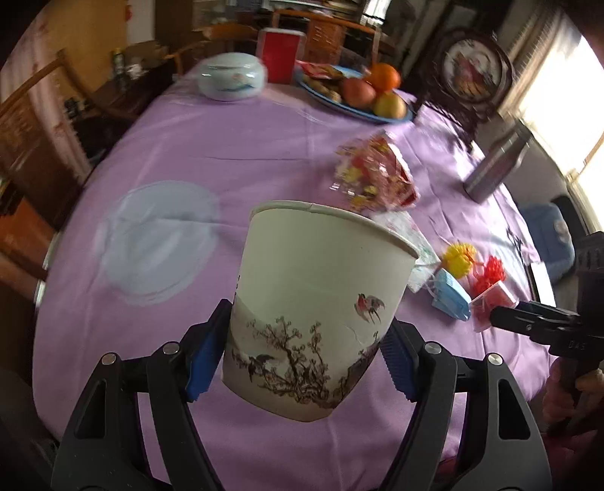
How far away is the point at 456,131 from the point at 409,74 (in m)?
1.727

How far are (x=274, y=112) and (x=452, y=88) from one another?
0.496 m

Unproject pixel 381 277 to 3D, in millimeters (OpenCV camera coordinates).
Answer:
(29, 13, 82)

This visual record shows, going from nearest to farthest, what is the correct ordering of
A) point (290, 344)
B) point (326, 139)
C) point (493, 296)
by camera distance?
point (290, 344)
point (493, 296)
point (326, 139)

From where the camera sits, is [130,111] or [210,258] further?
[130,111]

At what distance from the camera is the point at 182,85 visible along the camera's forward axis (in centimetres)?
39.8

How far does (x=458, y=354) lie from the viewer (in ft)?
0.706

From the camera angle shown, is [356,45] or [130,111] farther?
[356,45]

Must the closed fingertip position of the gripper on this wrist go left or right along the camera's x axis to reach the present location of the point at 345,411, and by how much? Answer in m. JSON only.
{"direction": "right", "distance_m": 0.040}

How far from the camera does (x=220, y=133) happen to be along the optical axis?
32.5 centimetres

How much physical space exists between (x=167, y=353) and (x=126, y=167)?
312 millimetres

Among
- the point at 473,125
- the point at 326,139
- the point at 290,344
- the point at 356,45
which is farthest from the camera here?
the point at 356,45

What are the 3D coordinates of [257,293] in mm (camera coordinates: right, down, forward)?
(-17, 20, 87)

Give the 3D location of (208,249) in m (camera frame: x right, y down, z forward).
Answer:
(-0.097, 0.008, 0.226)

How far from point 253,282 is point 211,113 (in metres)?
0.392

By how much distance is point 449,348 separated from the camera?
0.718 feet

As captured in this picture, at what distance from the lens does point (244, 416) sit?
0.497ft

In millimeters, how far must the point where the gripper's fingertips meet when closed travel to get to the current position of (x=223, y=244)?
134

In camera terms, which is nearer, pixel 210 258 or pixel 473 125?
pixel 210 258

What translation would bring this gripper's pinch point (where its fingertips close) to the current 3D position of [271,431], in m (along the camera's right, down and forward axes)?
(-0.026, 0.128, 0.017)

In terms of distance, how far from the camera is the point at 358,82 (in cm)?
41.7

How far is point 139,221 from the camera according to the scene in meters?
0.221

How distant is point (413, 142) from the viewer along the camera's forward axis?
0.447 metres

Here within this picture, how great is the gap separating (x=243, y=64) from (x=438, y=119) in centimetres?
64.3

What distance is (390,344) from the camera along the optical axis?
0.282 feet

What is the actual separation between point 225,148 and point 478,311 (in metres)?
0.376

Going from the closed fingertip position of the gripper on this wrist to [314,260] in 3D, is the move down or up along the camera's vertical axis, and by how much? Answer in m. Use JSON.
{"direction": "up", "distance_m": 0.028}
